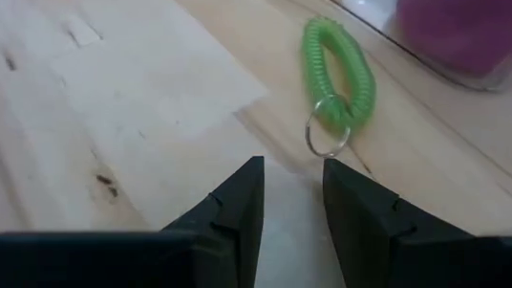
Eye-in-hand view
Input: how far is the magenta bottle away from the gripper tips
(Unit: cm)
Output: 10.3
